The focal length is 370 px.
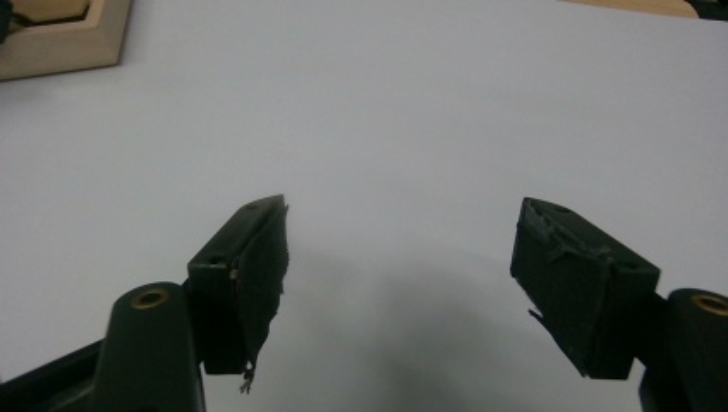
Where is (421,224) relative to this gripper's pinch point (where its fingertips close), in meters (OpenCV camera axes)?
(0.019, 0.002, 0.067)

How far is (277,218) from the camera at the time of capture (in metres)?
0.089

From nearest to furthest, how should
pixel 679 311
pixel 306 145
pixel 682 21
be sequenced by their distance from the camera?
pixel 679 311, pixel 306 145, pixel 682 21

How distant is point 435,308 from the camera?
15.4 centimetres

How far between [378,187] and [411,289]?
0.058 m

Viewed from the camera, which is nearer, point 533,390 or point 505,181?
point 533,390

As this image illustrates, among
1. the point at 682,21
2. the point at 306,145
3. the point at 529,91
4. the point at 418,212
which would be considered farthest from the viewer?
the point at 682,21

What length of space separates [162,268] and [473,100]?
0.199m

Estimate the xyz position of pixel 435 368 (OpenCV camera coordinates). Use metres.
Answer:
(0.027, 0.061, 0.140)

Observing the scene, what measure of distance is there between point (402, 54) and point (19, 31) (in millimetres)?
245

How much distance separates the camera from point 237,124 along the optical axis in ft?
0.734

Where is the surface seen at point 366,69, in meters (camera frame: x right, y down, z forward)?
(0.002, -0.094, 0.258)

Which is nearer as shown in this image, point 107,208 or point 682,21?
point 107,208

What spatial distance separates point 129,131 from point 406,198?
168 millimetres

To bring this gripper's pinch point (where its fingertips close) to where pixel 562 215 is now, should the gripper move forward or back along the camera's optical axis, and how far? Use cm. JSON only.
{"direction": "back", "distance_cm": 2.7}

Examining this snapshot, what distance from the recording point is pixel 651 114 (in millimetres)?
229

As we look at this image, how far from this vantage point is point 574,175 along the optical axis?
0.198 m

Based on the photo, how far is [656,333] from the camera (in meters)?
0.066

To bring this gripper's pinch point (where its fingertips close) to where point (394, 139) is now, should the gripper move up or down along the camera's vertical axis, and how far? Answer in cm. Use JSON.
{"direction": "up", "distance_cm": 4.4}

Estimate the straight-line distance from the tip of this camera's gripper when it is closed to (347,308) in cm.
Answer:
5.7

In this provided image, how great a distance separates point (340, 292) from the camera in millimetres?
158

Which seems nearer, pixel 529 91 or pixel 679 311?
pixel 679 311

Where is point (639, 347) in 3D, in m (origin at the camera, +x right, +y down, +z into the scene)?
(0.052, 0.027, 0.069)

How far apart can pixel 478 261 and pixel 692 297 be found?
0.339 feet

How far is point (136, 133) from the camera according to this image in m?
0.219

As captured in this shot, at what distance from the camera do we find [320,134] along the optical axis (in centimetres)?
21.8

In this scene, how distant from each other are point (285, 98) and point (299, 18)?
107 mm
